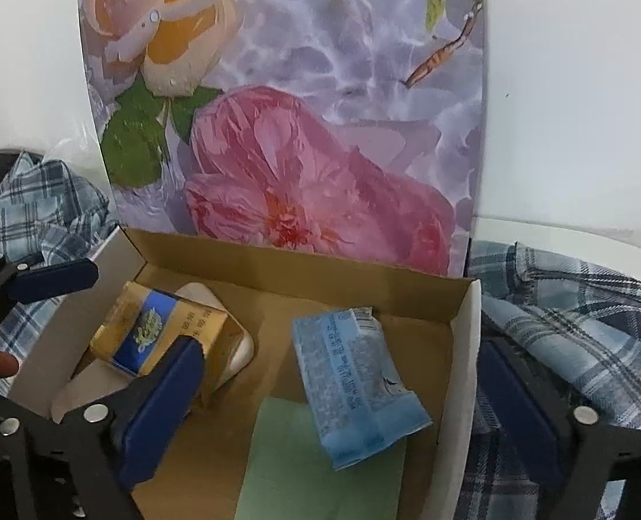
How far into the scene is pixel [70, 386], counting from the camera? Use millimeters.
176

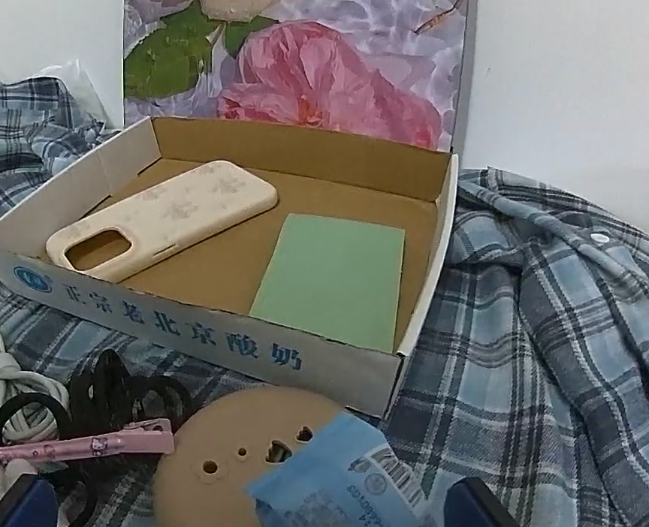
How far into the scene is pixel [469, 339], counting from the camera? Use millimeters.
219

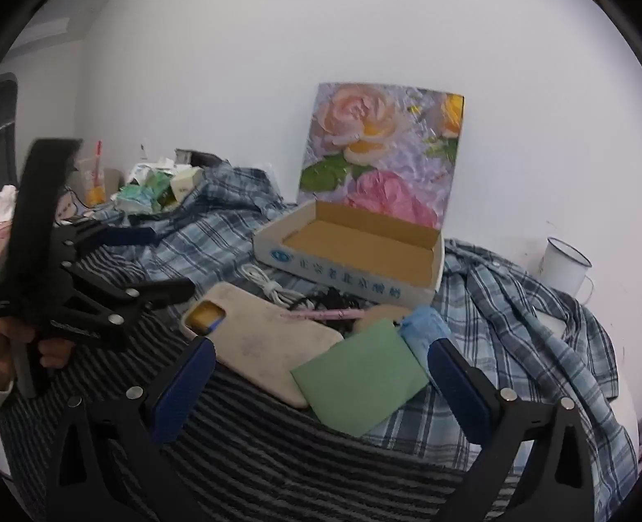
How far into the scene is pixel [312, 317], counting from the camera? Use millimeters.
217

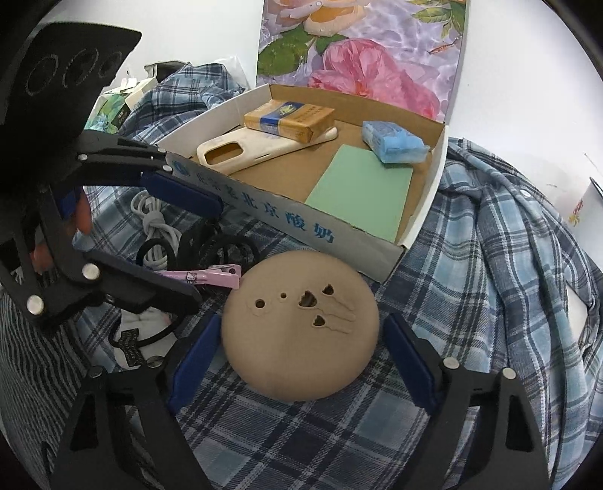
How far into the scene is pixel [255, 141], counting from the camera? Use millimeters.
209

